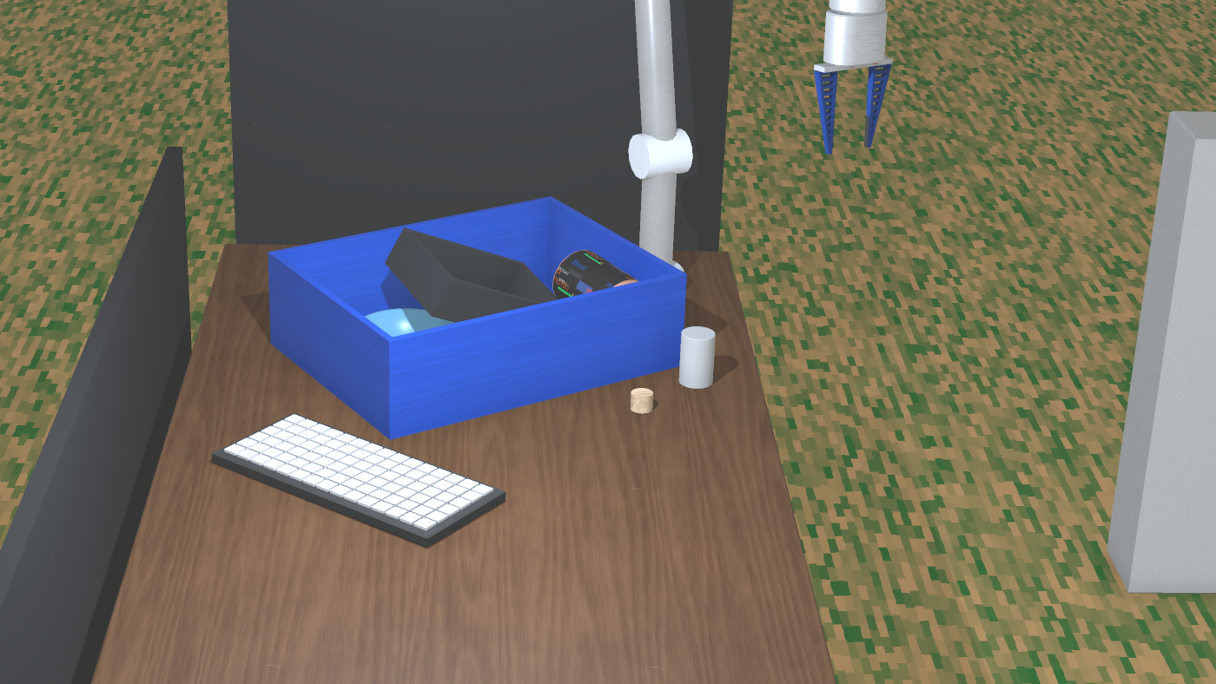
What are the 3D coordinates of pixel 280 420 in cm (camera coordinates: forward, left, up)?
(248.7, 36.5, -8.8)

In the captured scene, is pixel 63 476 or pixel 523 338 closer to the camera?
pixel 63 476

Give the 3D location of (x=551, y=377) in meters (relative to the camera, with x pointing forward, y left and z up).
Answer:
(2.582, 0.066, -0.041)

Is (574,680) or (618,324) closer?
(574,680)

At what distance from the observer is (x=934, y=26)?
677.1cm

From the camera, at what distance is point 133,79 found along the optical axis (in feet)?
19.750

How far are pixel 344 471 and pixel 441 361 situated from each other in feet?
0.614

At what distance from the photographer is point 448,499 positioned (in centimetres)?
232.4

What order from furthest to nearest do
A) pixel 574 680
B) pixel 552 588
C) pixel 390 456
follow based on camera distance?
pixel 390 456
pixel 552 588
pixel 574 680

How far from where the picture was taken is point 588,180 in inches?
126.40

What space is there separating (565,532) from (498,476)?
142mm

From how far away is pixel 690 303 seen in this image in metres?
2.869

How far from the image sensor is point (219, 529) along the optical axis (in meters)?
2.283

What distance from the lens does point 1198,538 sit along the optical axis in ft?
11.941

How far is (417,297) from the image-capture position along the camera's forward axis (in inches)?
102.87

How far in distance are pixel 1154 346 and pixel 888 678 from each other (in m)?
0.685

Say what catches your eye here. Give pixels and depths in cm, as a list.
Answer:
- keyboard [360, 478]: 236.0 cm

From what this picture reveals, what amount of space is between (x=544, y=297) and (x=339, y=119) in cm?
58.0
